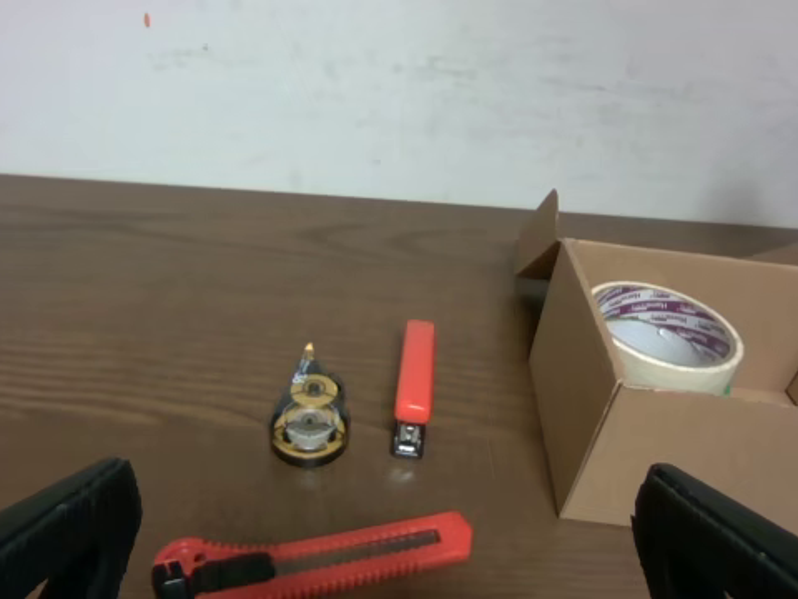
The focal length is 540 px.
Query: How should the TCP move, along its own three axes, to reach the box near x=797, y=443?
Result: right: 7.2 inches, then down: 3.5 inches, then forward: 4.5 inches
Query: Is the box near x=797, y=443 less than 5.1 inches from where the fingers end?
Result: no
